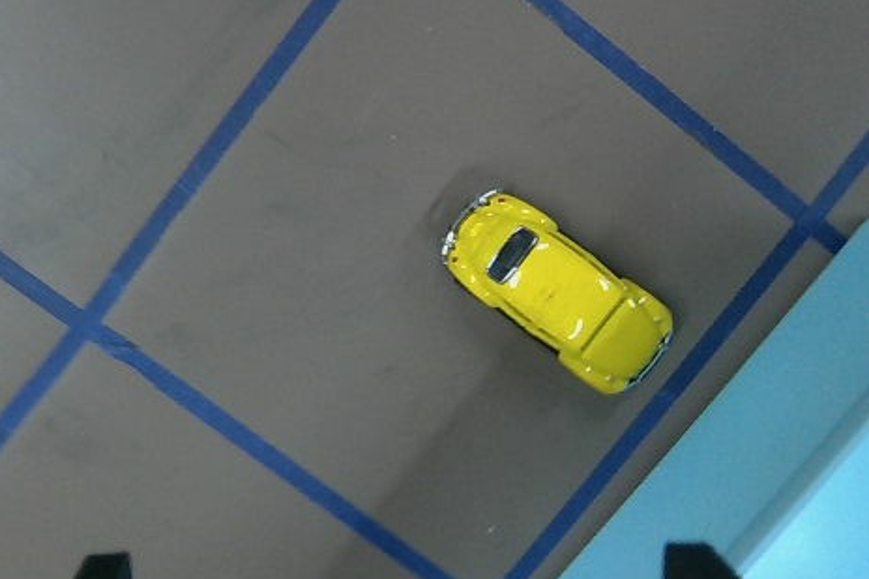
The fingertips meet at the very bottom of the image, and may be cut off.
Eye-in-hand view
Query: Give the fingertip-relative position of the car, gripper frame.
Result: right: 6.3 cm; up: 3.4 cm; forward: 21.9 cm
